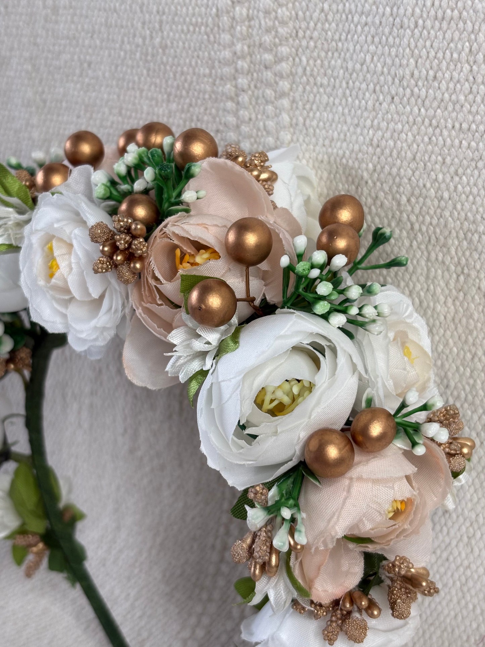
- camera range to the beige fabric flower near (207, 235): 0.20 m.
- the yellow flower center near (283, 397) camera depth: 0.20 m.
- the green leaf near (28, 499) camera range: 0.28 m.
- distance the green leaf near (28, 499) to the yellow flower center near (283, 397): 0.12 m.
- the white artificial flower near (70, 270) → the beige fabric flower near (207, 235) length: 0.04 m.
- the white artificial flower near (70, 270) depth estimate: 0.22 m.
